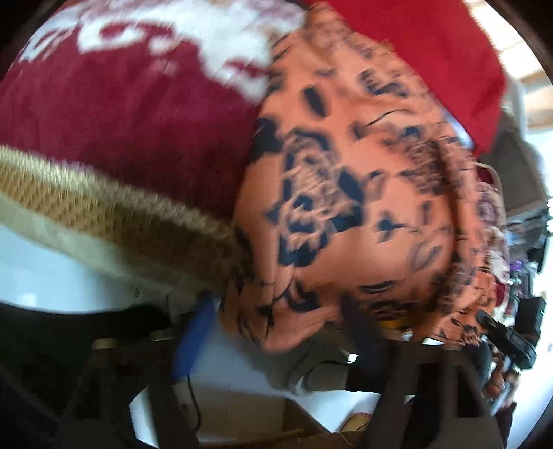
Q: 200 millimeters: is the spot at pixel 238,65 farther than that from the camera? True or false?
A: false
Q: What's the distance to the spot at pixel 353,322 from the camera position, in mm? Roughly is fine. Number only.
A: 81
Q: Measure how far the spot at pixel 297,134 and the spot at pixel 353,322 are from each other. Give it in mm. Roughly is fine. Number only.
A: 86
Q: Would you say the spot at pixel 364,350 sits under 30 millimeters away from the camera? True or false?
A: false
